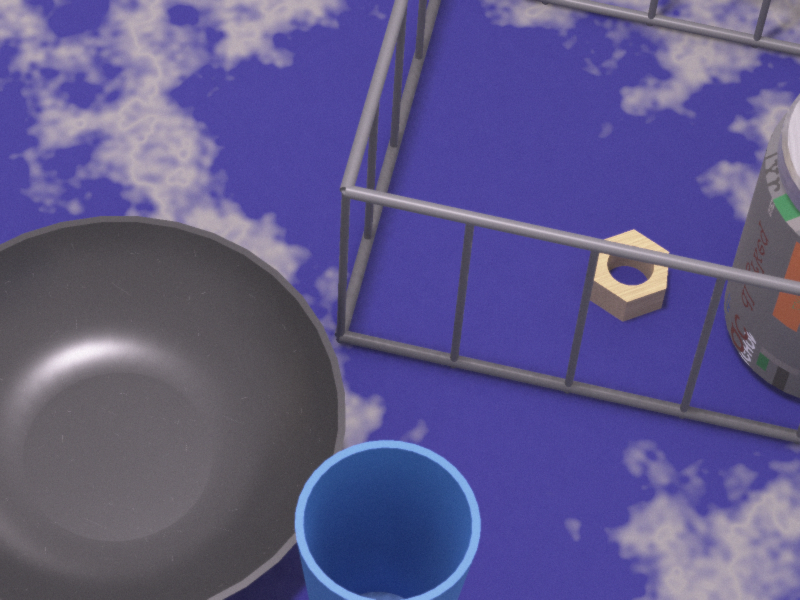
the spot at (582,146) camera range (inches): 44.7
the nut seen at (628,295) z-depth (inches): 42.3
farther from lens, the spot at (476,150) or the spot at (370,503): spot at (476,150)
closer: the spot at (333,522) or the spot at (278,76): spot at (333,522)
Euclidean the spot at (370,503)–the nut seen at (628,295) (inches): 7.0
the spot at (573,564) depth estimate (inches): 40.5
